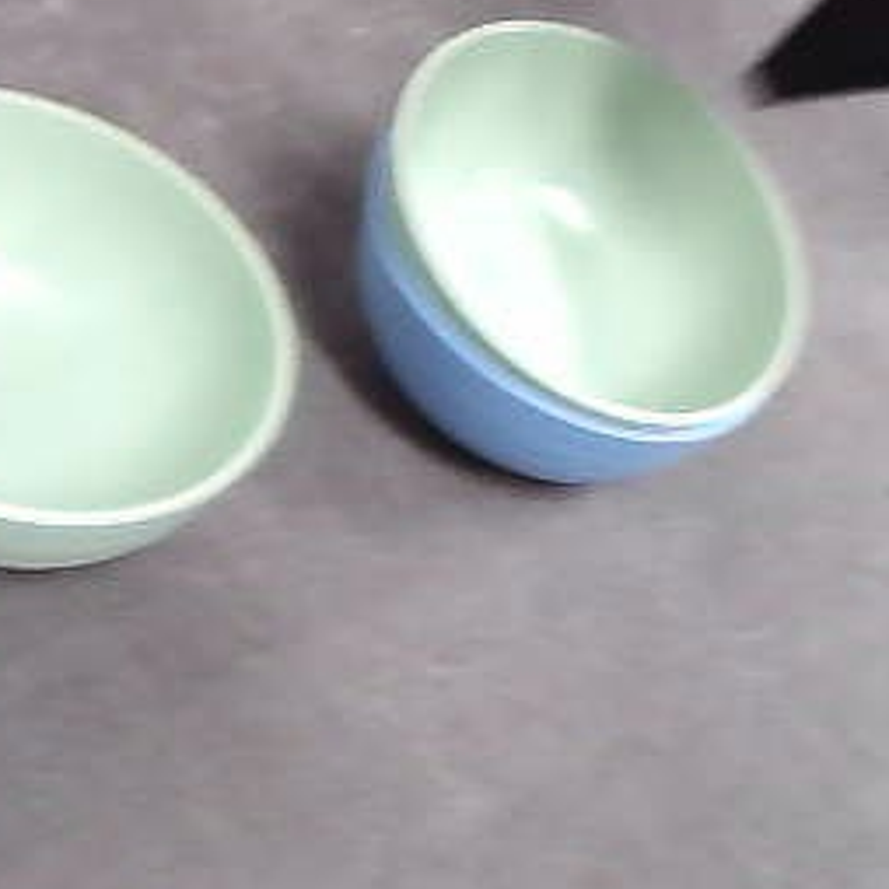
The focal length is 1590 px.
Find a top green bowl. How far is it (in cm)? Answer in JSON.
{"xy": [589, 218], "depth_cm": 54.2}
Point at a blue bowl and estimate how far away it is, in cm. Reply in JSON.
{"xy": [495, 411], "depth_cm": 45.7}
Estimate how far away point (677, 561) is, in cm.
51.3
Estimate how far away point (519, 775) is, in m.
0.443
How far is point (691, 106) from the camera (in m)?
0.520
